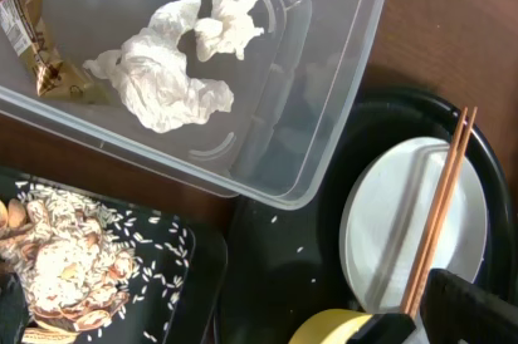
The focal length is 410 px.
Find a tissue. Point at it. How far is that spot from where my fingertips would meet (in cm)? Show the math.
Where the fingertips would meet: pixel (222, 293), depth ≈ 9.5 cm
Tissue: pixel (171, 99), depth ≈ 26.5 cm
Forward = object depth - fingertip depth = 26.5 - 9.5 = 17.0 cm
Right of the fingertips ≈ -3.5 cm
Down from the fingertips ≈ -6.6 cm
Distance = √(forward² + right² + down²) = √(17.0² + (-3.5)² + (-6.6)²) = 18.6 cm
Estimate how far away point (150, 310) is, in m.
0.307
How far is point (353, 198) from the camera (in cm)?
36.4
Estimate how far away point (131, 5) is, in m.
0.293
